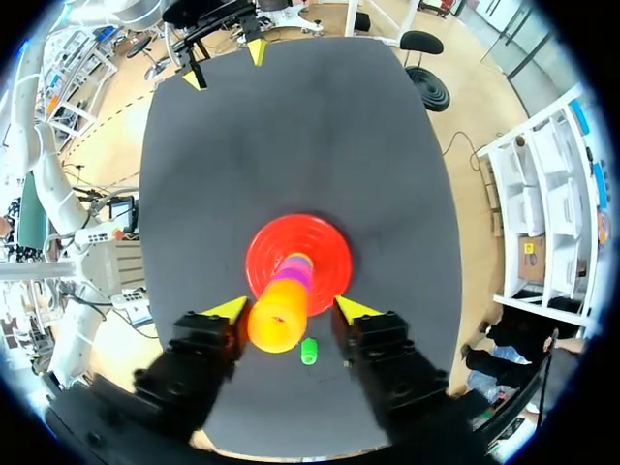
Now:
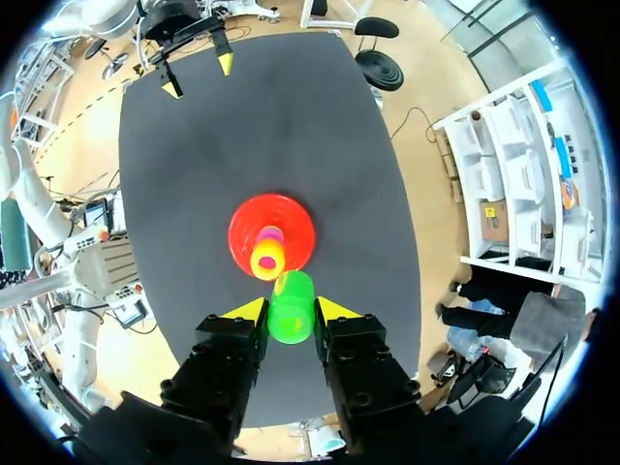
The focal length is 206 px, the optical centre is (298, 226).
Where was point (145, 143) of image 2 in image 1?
[171, 142]
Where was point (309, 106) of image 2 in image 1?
[355, 115]
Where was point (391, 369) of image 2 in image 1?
on the gripper
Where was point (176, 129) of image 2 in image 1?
[204, 130]
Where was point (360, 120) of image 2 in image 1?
[412, 137]
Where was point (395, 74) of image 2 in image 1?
[441, 93]
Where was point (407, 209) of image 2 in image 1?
[456, 245]
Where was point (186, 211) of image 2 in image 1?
[204, 222]
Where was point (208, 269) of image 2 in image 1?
[221, 290]
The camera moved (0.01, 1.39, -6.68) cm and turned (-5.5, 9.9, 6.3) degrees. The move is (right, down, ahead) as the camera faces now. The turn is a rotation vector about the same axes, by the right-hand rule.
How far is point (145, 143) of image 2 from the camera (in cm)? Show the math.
Match in image 1: (171, 142)
Lens distortion: too large to triangulate
Depth by eye ≈ 37.1 cm
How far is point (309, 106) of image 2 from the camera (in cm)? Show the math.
Match in image 1: (355, 115)
Lens distortion: too large to triangulate
Depth by eye ≈ 40.5 cm
